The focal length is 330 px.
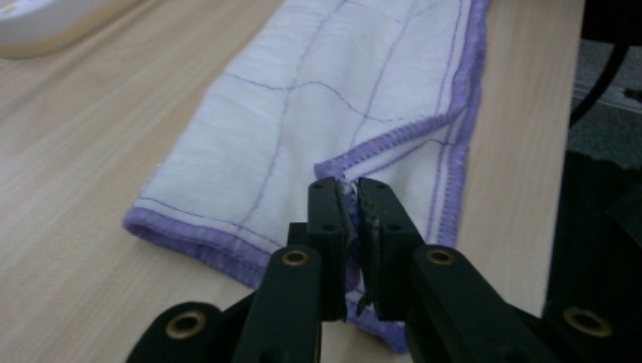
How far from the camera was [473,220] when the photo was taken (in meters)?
0.138

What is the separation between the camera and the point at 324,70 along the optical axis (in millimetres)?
177

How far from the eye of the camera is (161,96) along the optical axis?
182 mm

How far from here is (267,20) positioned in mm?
220

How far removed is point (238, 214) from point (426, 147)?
0.088m

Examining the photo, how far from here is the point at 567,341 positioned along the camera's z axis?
51 mm

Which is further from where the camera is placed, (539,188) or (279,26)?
(279,26)

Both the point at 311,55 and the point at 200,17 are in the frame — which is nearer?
the point at 311,55

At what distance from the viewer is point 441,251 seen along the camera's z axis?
0.229 ft

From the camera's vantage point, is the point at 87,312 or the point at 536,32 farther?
the point at 536,32

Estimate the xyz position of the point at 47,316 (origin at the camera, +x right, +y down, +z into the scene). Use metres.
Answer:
(-0.100, 0.049, 0.119)

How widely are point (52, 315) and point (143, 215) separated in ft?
0.150

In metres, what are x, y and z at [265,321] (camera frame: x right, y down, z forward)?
(-0.009, 0.023, 0.053)

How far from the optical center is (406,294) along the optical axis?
75 mm

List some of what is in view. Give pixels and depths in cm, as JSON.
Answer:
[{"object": "cloth", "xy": [333, 83], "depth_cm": 17.2}]

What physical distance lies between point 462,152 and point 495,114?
3.7 centimetres

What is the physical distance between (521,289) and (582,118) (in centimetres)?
116.5

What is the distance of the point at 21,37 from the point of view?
0.192 metres
